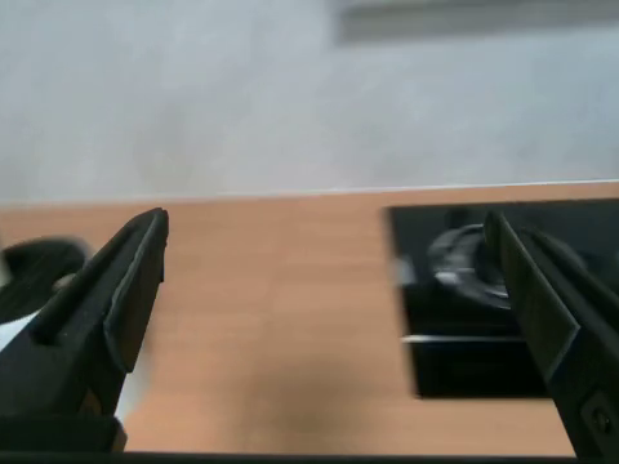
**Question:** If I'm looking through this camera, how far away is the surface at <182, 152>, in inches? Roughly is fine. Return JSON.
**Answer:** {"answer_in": 35}

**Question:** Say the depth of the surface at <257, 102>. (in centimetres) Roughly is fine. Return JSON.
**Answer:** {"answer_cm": 82}

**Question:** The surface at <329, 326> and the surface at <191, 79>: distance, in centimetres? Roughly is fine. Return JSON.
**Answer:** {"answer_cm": 54}

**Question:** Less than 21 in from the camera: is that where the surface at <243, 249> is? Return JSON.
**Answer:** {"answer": false}

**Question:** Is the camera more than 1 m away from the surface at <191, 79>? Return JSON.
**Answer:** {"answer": false}

